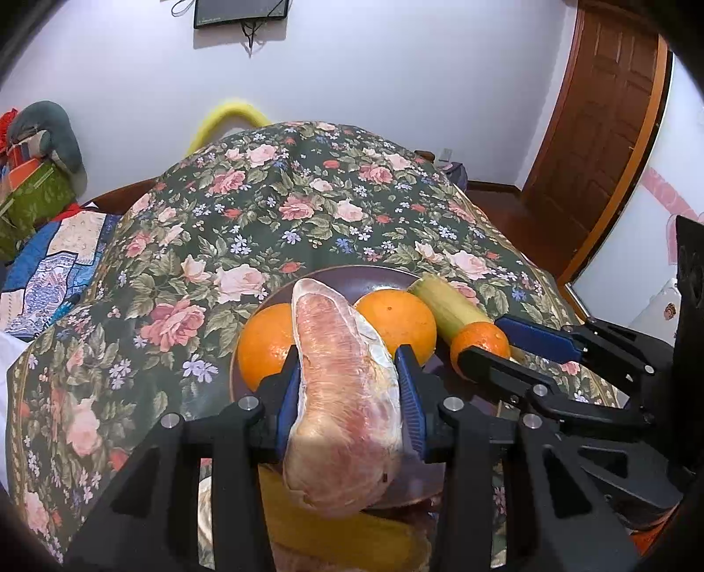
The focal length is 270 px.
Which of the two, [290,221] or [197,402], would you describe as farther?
[290,221]

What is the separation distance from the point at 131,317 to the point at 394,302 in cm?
22.0

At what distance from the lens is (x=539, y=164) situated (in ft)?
5.242

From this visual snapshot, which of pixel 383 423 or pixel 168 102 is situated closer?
pixel 383 423

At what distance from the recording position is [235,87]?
2.928ft

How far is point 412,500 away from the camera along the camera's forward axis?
11.5 centimetres

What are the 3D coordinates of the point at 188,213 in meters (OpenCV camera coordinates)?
(-0.241, -0.104, 0.335)

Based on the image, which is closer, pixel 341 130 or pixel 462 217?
pixel 462 217

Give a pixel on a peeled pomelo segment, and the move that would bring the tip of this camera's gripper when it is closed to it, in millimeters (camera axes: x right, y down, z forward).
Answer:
[343,396], offset (-3, 4, -42)

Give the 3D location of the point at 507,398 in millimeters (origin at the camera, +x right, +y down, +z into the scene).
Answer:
(69, 52, 100)

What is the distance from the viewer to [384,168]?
1.470ft

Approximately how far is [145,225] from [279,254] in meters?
0.252

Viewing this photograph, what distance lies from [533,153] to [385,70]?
1403 millimetres

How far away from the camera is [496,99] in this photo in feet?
4.174

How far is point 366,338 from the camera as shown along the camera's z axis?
114 millimetres

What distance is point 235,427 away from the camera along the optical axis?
6.4 centimetres

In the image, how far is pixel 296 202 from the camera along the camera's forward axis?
0.348 metres

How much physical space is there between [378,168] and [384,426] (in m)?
0.438
